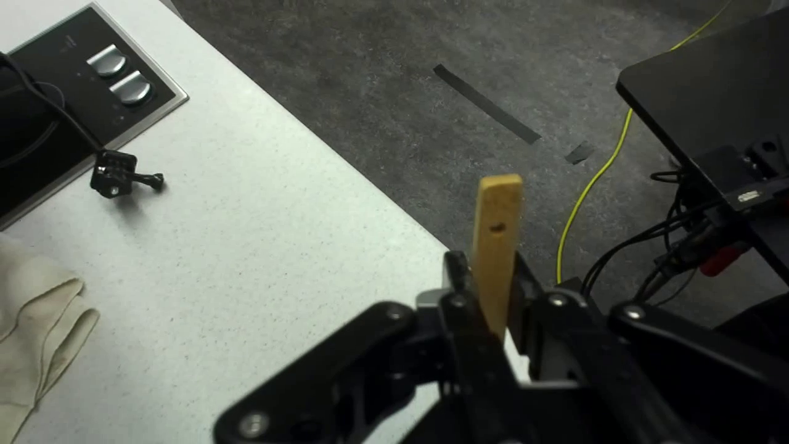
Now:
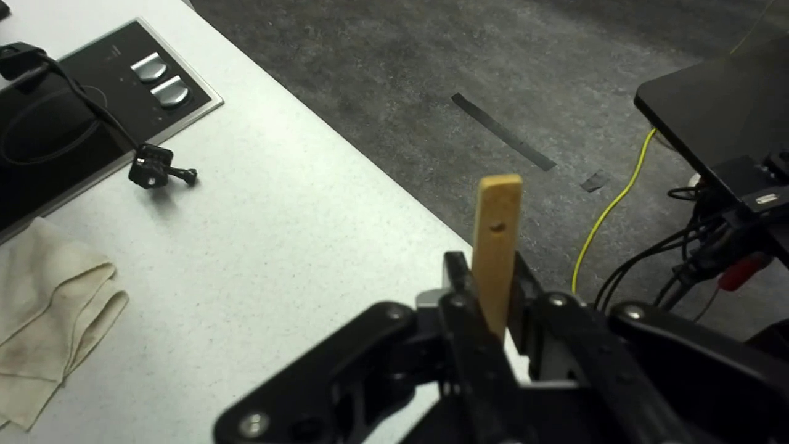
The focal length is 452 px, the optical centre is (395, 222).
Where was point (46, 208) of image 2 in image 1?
[6, 220]
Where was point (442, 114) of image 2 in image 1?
[425, 87]
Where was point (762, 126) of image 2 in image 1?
[745, 112]
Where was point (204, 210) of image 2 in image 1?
[173, 218]
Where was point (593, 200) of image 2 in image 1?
[577, 172]
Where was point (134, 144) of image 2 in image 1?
[94, 148]
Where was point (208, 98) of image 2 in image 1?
[172, 94]
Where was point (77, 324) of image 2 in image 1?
[46, 346]
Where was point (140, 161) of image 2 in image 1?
[101, 170]
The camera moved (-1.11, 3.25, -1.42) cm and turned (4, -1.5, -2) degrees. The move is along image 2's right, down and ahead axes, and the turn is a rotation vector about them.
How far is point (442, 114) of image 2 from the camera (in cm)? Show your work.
In image 1: (425, 87)
Lens distortion: small
With the camera's turn undone = (425, 87) rotated by (-4, 1.5, 2) degrees = (440, 122)
Disparity in y = 122 - 114 = 8 px, too small to triangulate
Estimated depth ≈ 169.5 cm
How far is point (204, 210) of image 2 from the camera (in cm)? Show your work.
In image 1: (173, 218)
Lens distortion: small
With the camera's turn undone = (173, 218) rotated by (-4, 1.5, 2) degrees = (187, 242)
Disparity in y = 242 - 210 = 32 px
Pixels from centre = 242 - 222 = 20 px
Depth = (focal length · move down - pixels from centre · move ahead) / disparity = (452 · 3.25 - 20 · (-1.42)) / 32 = (1469 - (-28.4)) / 32 = 1497.4 / 32 = 46.8 cm
